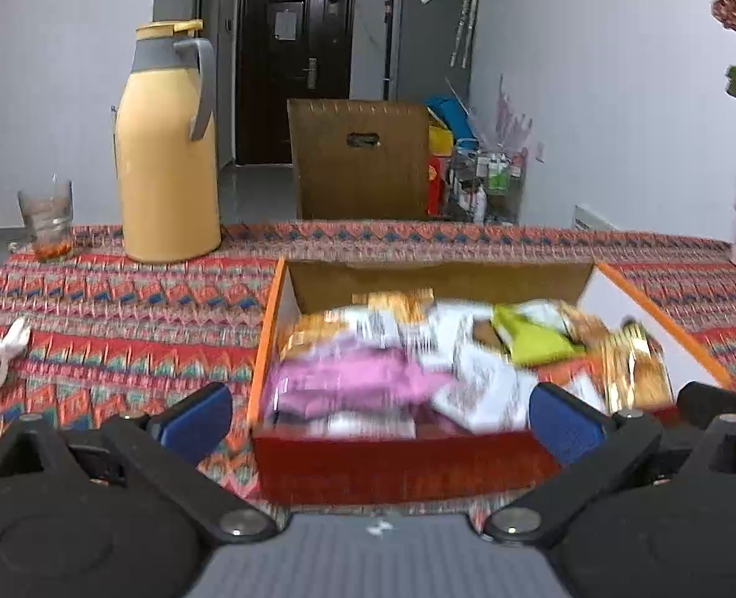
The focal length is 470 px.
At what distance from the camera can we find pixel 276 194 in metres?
3.632

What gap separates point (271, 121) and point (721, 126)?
4.330 metres

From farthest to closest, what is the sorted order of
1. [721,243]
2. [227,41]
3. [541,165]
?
[227,41] → [541,165] → [721,243]

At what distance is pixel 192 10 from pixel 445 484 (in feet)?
11.711

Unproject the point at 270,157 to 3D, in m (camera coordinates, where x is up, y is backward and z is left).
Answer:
(1.464, -4.634, 1.019)

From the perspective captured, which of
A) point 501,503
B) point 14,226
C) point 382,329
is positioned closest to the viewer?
point 501,503

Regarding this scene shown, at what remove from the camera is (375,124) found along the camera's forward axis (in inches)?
46.72

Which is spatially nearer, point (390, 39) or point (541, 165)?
point (541, 165)

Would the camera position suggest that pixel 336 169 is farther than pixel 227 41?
No

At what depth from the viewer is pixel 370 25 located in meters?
4.097

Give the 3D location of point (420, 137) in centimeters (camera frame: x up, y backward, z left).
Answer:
(44.0, -122.0, -14.2)

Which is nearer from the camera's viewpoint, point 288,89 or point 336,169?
point 336,169

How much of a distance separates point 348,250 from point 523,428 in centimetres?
43.1

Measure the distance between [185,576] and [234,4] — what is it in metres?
4.919

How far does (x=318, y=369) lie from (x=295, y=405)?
24 millimetres

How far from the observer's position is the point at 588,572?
0.152 feet

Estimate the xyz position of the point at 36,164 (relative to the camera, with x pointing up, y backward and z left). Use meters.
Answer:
(0.825, -2.365, 2.149)

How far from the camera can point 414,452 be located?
0.233 metres

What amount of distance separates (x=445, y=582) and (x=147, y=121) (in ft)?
1.877

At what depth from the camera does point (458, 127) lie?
2.562 meters

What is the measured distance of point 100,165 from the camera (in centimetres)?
244.2

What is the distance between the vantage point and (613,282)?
416 millimetres

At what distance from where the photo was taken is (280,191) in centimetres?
374.0
